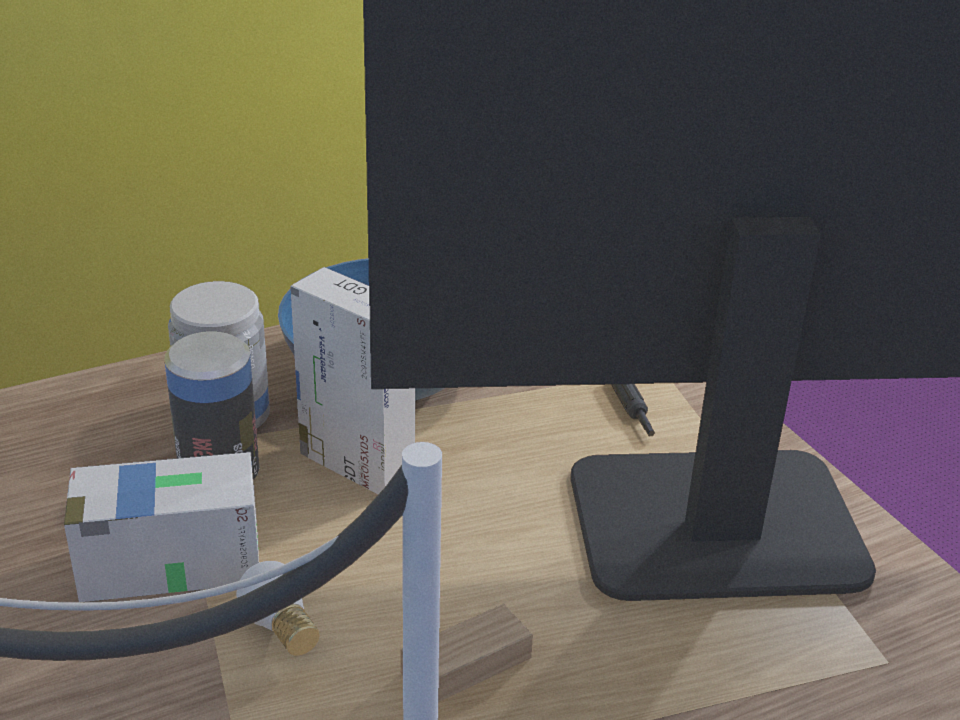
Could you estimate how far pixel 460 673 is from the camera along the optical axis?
0.877 m

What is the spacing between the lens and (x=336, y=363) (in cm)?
101.9

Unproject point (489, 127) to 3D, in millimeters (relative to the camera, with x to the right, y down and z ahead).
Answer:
(6, -150, 833)

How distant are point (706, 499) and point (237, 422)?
0.370 meters

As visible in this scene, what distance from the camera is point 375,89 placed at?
813 mm

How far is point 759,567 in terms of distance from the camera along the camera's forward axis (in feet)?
3.239

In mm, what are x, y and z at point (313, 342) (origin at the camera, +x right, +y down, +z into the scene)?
(-132, -14, 1025)

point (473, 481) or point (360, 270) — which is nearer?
point (473, 481)

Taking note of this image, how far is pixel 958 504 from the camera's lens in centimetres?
251.8

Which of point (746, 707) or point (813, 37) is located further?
point (746, 707)

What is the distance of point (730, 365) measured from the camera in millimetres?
919

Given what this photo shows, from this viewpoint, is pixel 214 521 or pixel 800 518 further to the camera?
pixel 800 518

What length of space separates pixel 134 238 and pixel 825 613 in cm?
84.3

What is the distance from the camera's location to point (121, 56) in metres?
1.305

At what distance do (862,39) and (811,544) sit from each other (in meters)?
0.397

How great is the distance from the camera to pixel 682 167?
859mm

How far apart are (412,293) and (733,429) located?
0.259 metres
